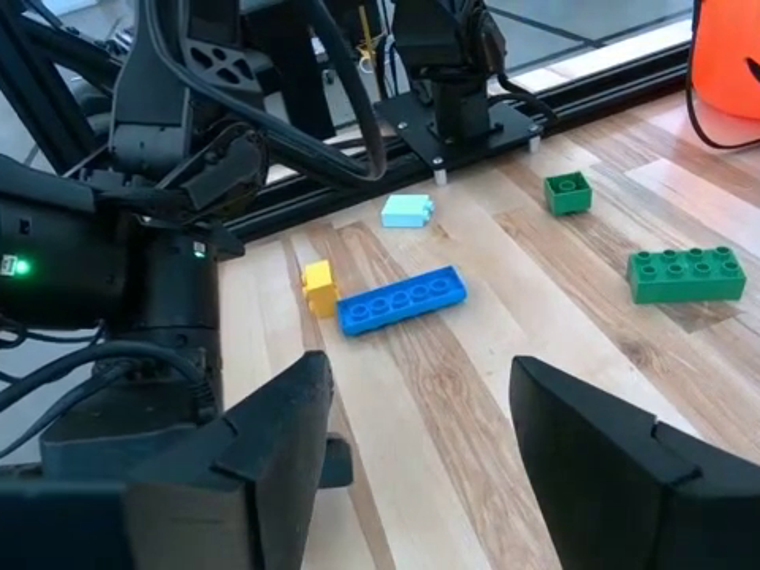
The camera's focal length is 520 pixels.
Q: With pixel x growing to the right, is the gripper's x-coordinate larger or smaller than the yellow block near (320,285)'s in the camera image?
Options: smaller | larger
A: larger
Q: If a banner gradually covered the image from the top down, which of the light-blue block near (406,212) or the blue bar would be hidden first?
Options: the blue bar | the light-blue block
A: the light-blue block
